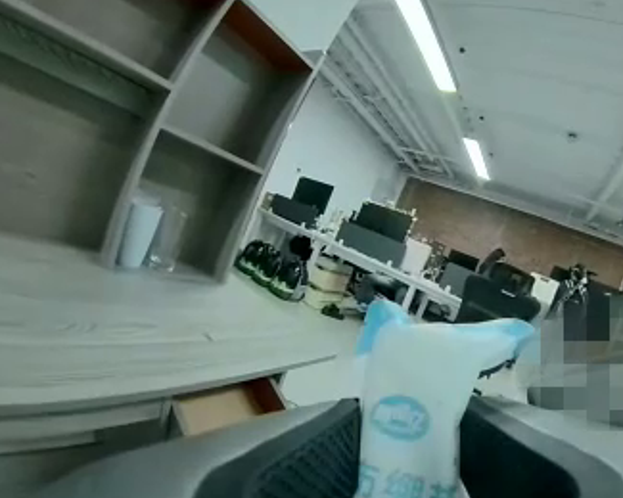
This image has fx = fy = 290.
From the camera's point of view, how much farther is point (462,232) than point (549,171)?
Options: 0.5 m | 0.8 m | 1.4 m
1.4 m
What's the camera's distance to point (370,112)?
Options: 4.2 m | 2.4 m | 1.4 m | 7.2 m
4.2 m
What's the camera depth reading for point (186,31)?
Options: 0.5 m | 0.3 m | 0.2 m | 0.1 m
0.5 m
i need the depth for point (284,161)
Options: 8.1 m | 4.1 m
4.1 m
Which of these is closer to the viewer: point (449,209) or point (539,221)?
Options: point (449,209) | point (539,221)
point (539,221)
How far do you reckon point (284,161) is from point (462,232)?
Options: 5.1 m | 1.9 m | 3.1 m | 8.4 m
3.1 m
